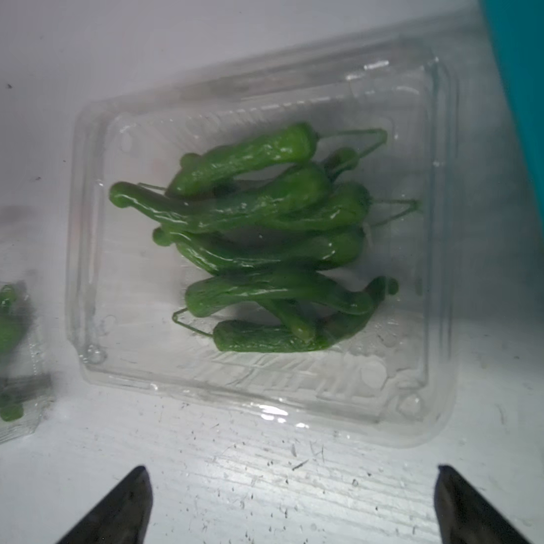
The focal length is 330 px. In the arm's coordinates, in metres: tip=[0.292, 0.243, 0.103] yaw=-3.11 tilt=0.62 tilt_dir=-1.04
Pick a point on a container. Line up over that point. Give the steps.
Container: pixel (373, 386)
Where the gripper would land: (348, 405)
Offset right in the image ≈ 0.013 m
Offset up in the image ≈ 0.011 m
Image right, in the arm's axes = (cos(yaw), sin(yaw)) = (cos(-3.11), sin(-3.11)) = (-1.000, -0.032)
Image up, in the arm's axes = (-sin(yaw), cos(yaw)) = (0.032, -1.000)
Move = offset right * image right + offset up * image up = 0.013 * (-1.000, -0.032) + 0.011 * (0.032, -1.000) = (-0.013, -0.011) m
Goal = tip + move = (0.292, 0.243) + (-0.013, -0.011) = (0.279, 0.232) m
Length of the move = sqrt((-0.013)^2 + (-0.011)^2) = 0.017 m
Lined up to begin with (within 0.02 m)? 0.017 < 0.02, so yes
